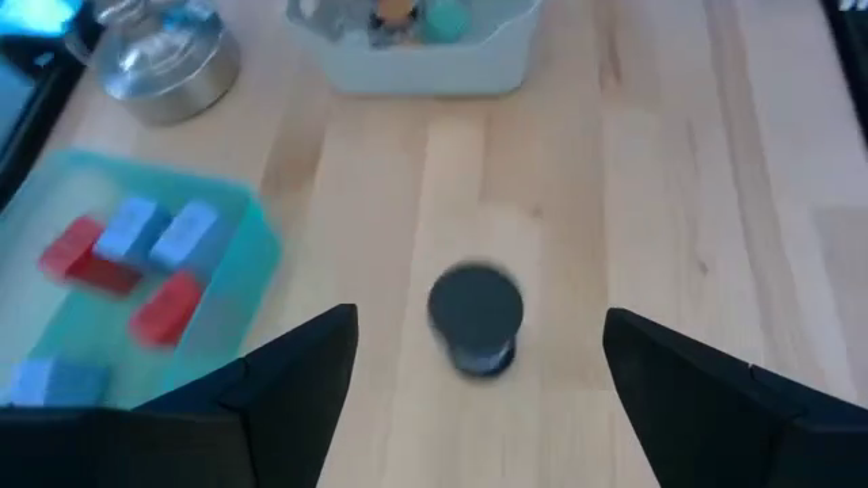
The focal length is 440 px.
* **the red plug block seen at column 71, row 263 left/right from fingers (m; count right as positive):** -0.26
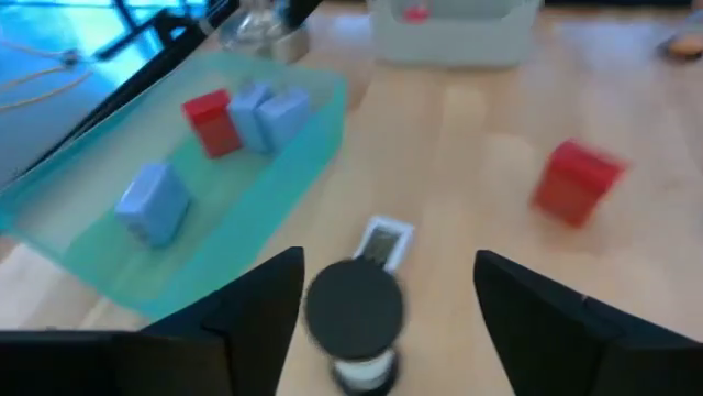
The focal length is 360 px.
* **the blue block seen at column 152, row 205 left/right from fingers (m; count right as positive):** -0.17
